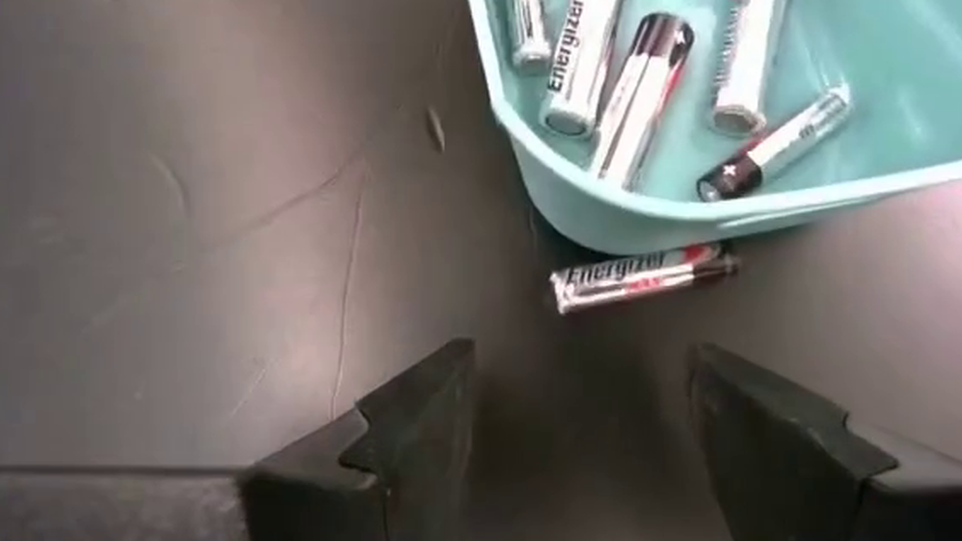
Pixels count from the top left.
> in my own camera frame should I move up or down so I'm pointing straight at the tray at x=935, y=63
up
> How much lateral travel brings the tool tip in line with the tray at x=935, y=63?
right by 8.3 cm
> Is the gripper going to be short of the tray at x=935, y=63 even after moving 5 cm in the direction it points? Write 1 for yes and 0 for no.
0
